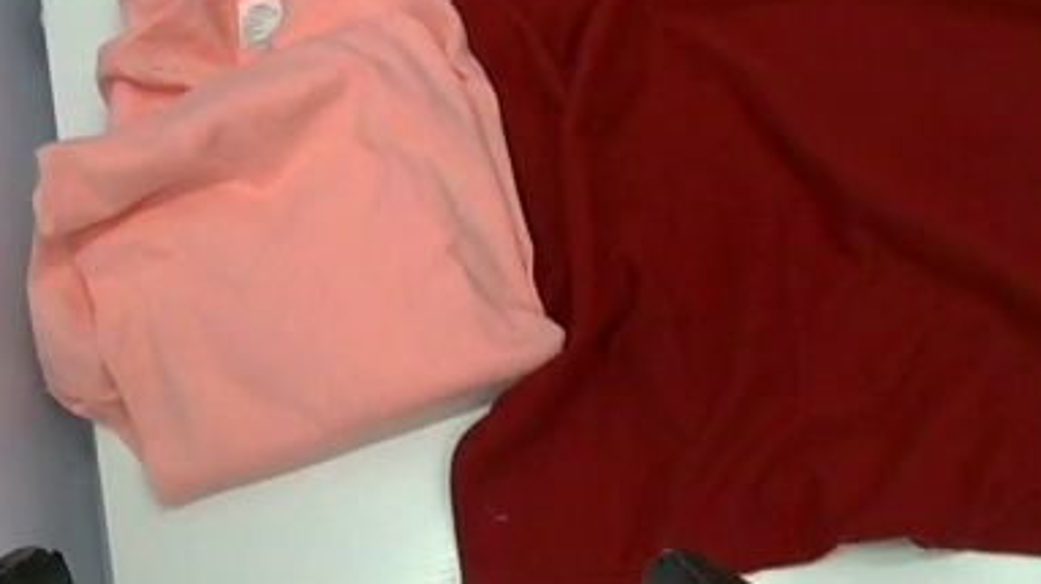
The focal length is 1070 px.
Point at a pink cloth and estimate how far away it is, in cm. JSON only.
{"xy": [281, 262], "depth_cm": 50.1}
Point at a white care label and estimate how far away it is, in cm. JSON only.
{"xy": [256, 12], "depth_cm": 57.3}
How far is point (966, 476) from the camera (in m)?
0.43
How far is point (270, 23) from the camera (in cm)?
56.6
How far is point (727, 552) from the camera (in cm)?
45.1
